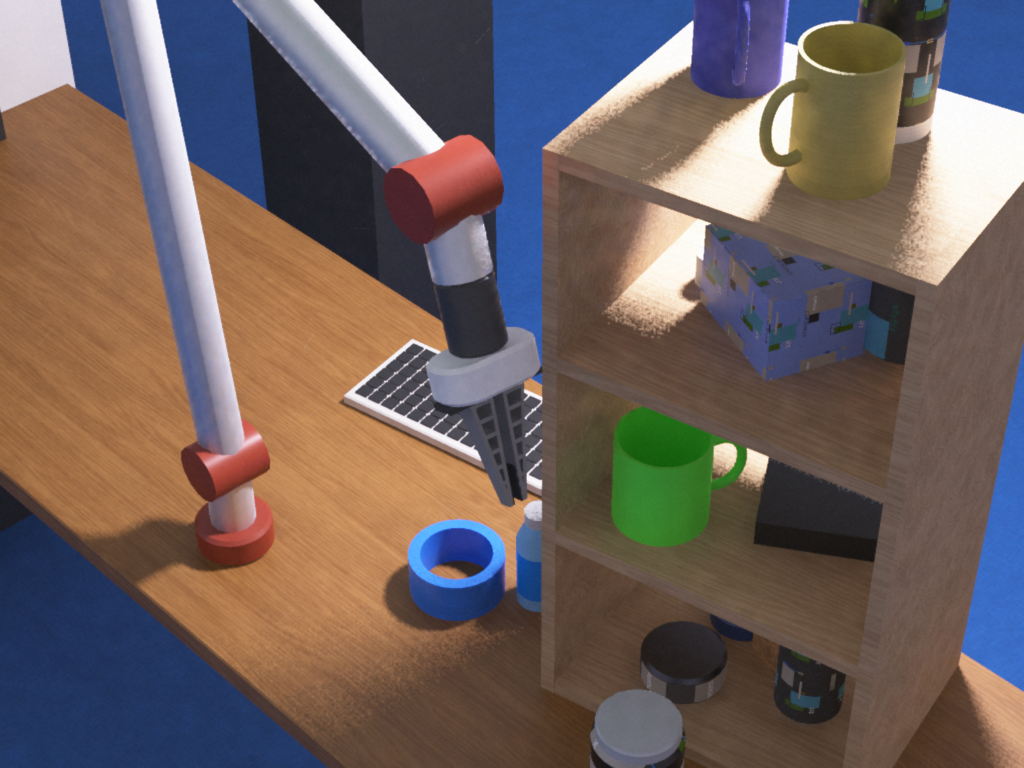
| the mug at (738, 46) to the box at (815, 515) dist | 0.46 m |
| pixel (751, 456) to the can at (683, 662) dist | 0.21 m |
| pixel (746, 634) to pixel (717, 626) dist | 0.03 m |
